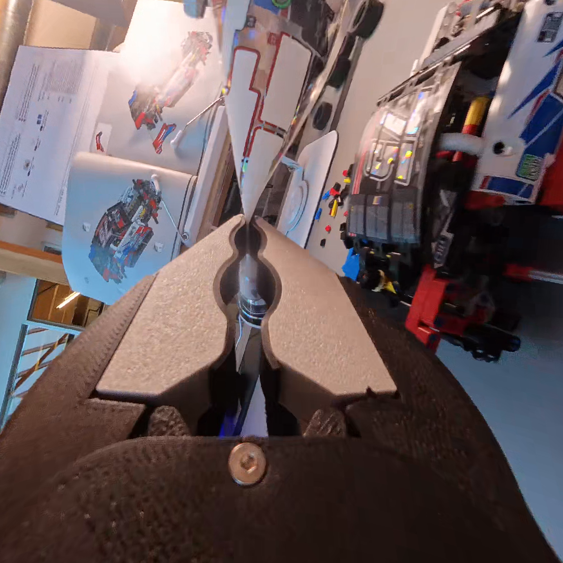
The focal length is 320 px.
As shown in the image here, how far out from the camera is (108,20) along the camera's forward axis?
1.483ft

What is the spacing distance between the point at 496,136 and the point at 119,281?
46.0 centimetres

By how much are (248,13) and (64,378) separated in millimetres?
127

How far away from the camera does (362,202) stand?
0.195 m

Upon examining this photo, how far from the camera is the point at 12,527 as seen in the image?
0.044 meters

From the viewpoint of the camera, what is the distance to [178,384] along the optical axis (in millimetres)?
67

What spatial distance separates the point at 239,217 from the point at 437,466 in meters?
0.095

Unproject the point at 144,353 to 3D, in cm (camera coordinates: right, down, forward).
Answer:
(-3.2, 1.6, 7.2)

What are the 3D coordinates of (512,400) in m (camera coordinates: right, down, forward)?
(0.104, 0.052, 0.166)

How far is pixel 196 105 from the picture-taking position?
40.0 centimetres

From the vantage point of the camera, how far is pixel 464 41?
0.164 meters

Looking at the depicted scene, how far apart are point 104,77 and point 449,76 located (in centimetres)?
51.2

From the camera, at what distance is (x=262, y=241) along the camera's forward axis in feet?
0.379

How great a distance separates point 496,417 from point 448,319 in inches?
2.18

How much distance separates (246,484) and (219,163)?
0.436 metres

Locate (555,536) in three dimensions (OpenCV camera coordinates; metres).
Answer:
(0.101, 0.094, 0.143)

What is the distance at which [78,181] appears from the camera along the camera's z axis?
41.8 cm

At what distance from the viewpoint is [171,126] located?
1.337ft
